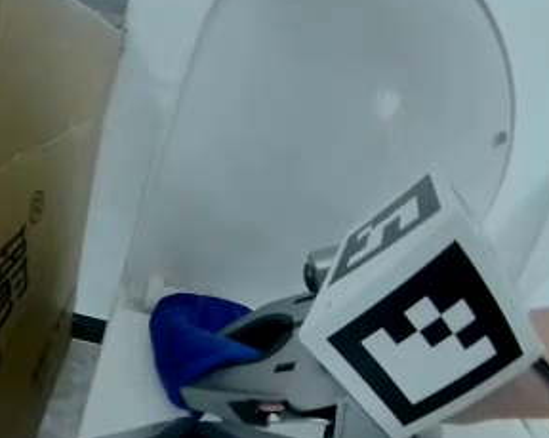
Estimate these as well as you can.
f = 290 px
shallower of the spot at pixel x=50, y=107 and the spot at pixel x=145, y=176: The spot at pixel x=50, y=107.
distance from camera to the spot at pixel x=254, y=147: 9.6 in.
nearest to cam (the spot at pixel x=401, y=98|the spot at pixel x=92, y=149): The spot at pixel x=401, y=98.
camera-to-spot at pixel x=340, y=101 distance: 9.9 in.
the spot at pixel x=58, y=149 depth estimate: 9.7 in.
